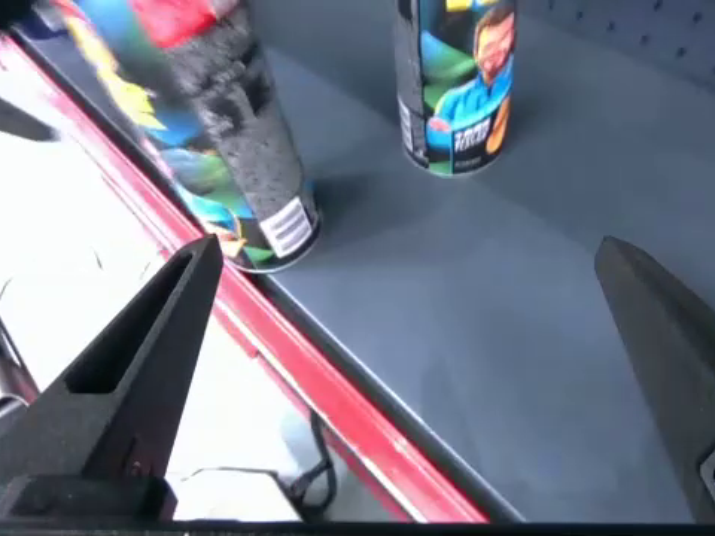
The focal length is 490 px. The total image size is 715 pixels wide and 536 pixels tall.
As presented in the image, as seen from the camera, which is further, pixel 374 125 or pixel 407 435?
pixel 374 125

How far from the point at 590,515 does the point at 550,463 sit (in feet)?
0.078

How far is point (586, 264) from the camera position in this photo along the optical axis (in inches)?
10.04

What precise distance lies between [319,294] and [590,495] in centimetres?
15.7

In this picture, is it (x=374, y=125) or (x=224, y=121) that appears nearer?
(x=224, y=121)

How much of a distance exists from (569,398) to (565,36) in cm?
26.5

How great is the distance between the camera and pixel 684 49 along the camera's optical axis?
1.028 ft

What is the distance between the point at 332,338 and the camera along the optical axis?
0.826 ft

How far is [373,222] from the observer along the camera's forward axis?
0.944ft

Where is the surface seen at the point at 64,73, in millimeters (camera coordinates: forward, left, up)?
(416, 247, 164)

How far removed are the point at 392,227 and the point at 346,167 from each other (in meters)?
0.057

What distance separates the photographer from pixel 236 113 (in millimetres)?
196

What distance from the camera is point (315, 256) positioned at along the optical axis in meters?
0.281

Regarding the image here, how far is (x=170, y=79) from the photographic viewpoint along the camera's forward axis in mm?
174

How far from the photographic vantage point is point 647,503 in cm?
19.6

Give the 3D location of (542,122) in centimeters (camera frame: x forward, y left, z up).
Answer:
(30.9, -11.8, 9.3)

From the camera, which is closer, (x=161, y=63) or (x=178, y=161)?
(x=161, y=63)

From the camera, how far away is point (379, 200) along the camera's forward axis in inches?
11.65

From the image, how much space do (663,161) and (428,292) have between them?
16.3cm

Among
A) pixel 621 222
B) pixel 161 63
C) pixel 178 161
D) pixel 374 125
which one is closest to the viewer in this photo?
pixel 161 63

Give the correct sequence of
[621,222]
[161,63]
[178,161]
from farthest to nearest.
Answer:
[621,222] → [178,161] → [161,63]

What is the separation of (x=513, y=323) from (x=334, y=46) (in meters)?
0.261

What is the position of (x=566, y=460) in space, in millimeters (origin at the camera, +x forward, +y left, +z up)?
(208, -90, -83)
